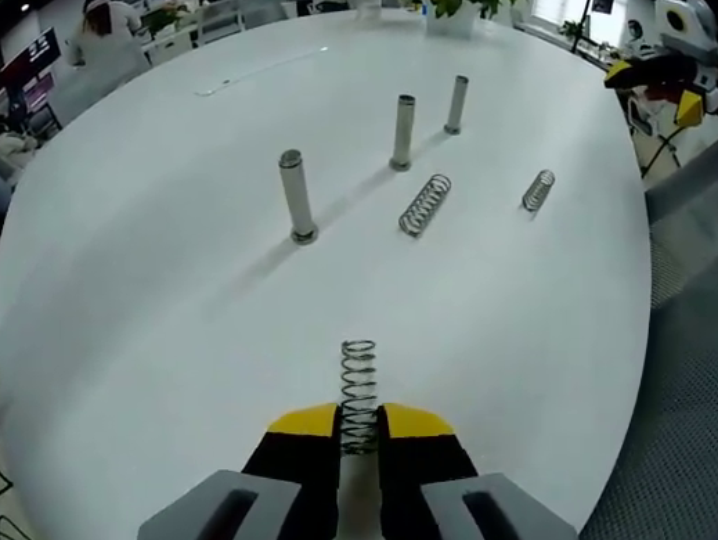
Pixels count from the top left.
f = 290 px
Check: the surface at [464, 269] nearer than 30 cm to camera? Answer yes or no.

yes

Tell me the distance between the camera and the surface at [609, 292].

about 15 cm

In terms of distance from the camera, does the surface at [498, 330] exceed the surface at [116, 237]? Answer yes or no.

no

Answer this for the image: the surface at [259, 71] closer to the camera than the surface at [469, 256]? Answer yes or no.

no

